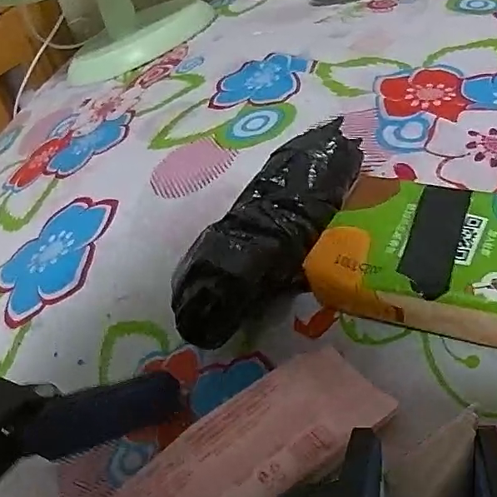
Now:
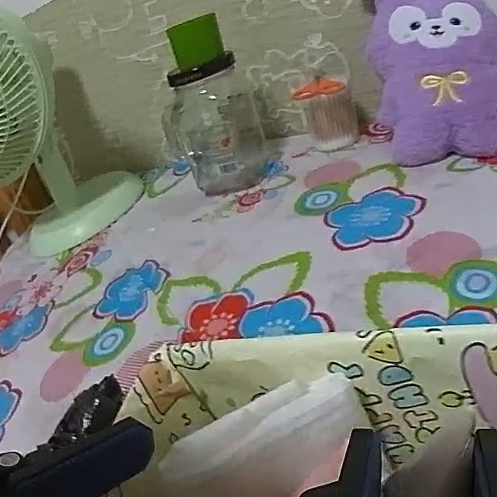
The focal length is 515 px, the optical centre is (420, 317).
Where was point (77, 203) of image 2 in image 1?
[135, 27]
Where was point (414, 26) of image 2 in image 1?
out of view
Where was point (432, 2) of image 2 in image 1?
out of view
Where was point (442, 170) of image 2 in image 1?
out of view
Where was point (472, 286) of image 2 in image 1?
out of view
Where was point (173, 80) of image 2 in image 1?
out of view
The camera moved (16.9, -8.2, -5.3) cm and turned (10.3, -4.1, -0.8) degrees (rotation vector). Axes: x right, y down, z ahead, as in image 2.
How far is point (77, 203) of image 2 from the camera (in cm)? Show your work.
In image 1: (135, 27)
Lens distortion: too large to triangulate
Estimated depth ≈ 52.2 cm
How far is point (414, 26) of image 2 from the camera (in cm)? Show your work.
In image 1: out of view, so can't triangulate
Estimated depth ≈ 44.4 cm
